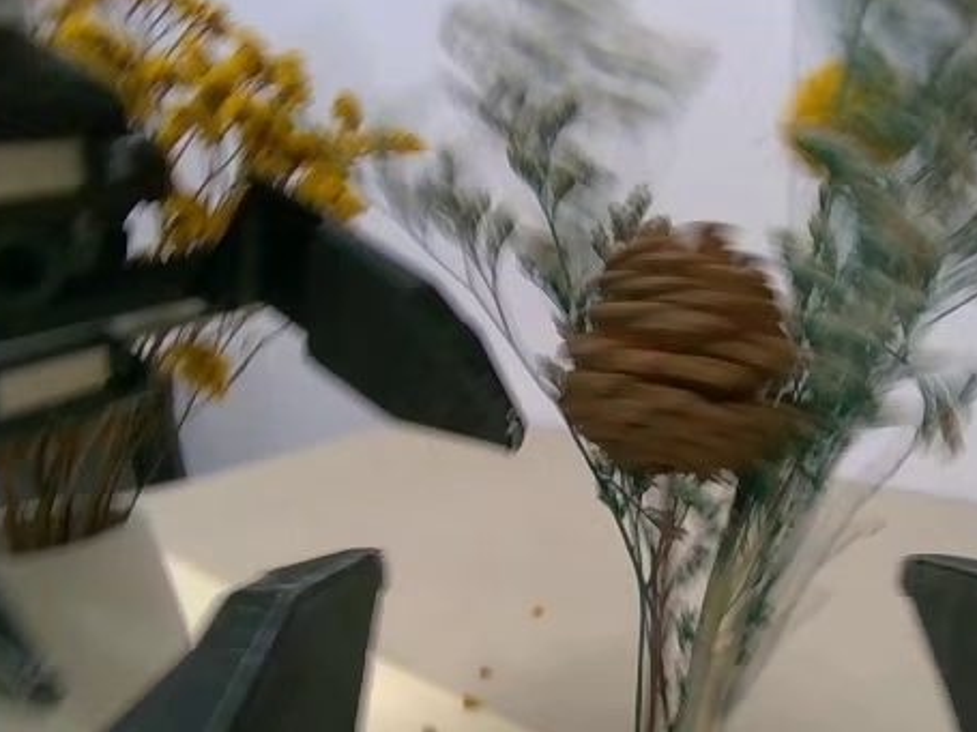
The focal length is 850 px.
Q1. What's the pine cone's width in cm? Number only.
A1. 3.3

